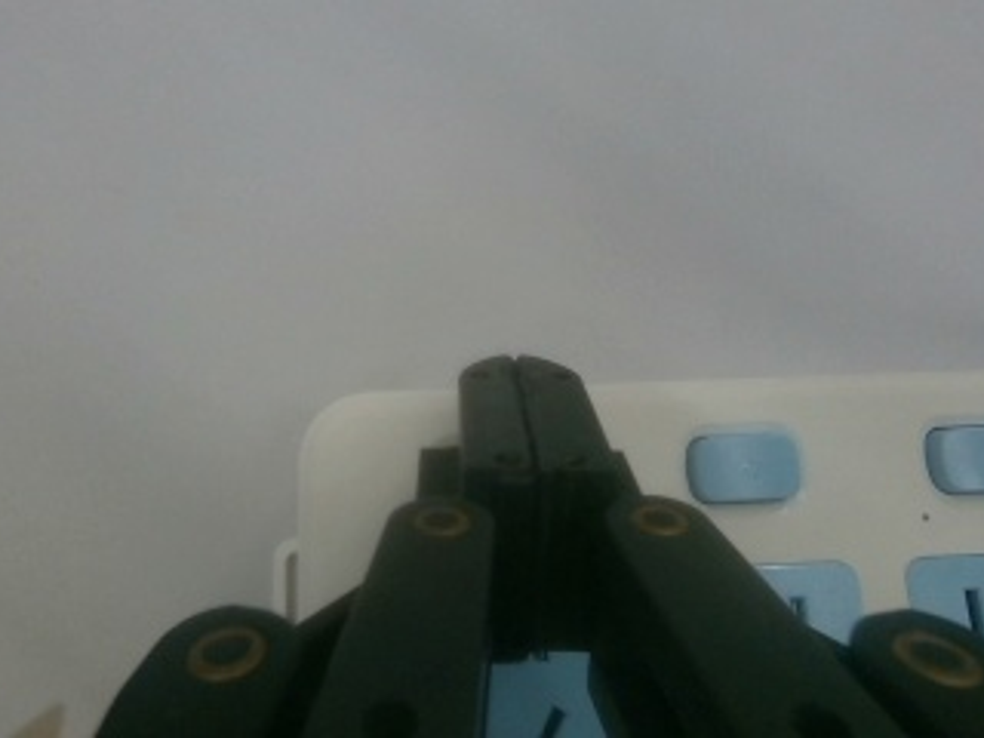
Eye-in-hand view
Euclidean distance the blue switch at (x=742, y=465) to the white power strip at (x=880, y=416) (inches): 1
